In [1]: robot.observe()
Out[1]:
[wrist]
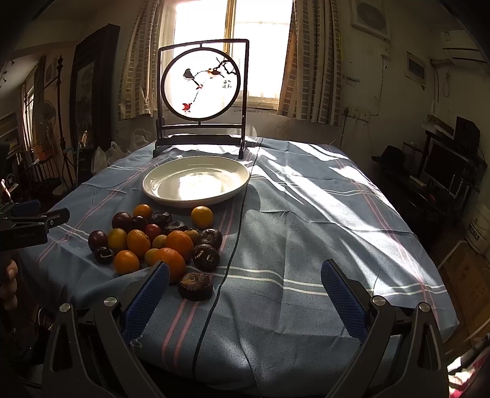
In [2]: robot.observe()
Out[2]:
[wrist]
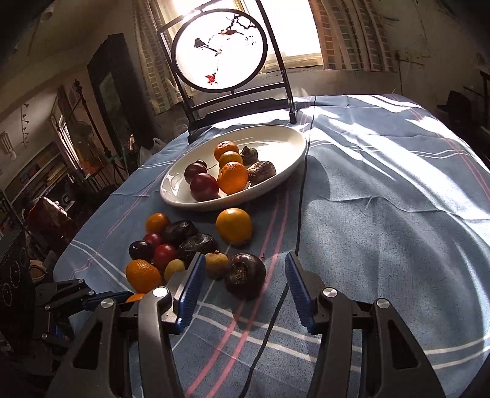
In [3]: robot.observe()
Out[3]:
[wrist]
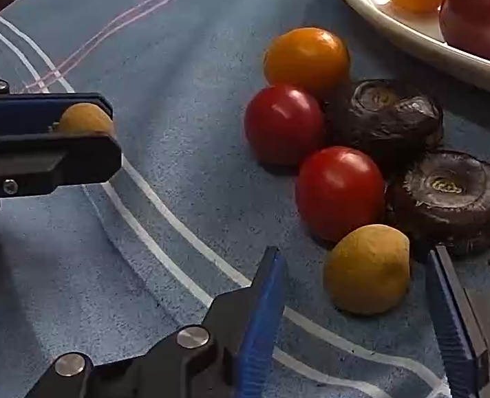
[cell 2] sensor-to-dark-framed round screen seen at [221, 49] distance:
41 cm
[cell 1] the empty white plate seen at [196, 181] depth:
46 cm
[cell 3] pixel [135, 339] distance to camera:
14 cm
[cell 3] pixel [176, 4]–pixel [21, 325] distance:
23 cm
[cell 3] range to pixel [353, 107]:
15 cm
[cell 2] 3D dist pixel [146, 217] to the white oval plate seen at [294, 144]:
28 cm
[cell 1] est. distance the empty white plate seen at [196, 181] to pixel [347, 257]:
37 cm
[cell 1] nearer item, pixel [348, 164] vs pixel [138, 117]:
pixel [348, 164]
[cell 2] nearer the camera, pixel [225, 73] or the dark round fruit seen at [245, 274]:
the dark round fruit seen at [245, 274]
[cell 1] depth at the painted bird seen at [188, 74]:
55 cm
